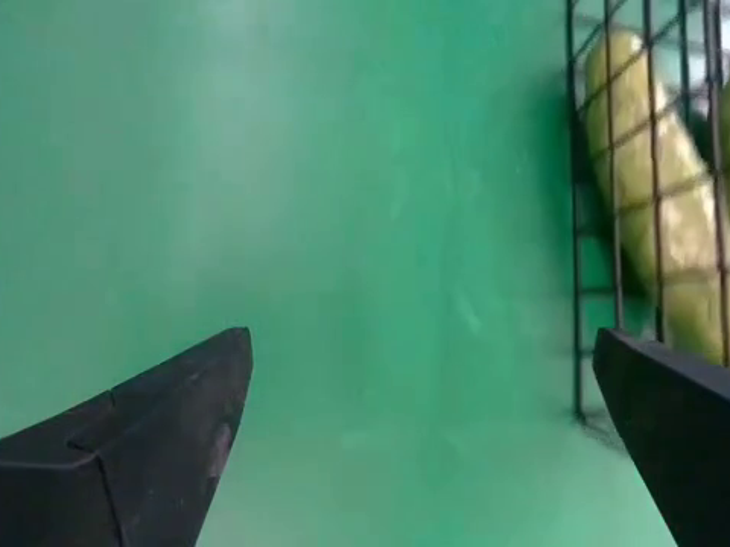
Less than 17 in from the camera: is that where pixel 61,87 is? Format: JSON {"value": true}
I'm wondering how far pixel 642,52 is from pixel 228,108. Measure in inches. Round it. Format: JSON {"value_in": 7}
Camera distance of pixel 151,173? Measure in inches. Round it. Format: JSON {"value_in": 8}
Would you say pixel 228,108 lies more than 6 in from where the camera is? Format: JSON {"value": true}
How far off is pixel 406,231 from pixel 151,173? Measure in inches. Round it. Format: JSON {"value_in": 4}
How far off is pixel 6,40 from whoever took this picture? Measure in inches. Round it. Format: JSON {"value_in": 8}
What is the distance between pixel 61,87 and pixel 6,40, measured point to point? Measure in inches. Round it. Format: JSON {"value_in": 1}
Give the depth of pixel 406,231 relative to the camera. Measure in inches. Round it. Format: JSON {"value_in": 9}
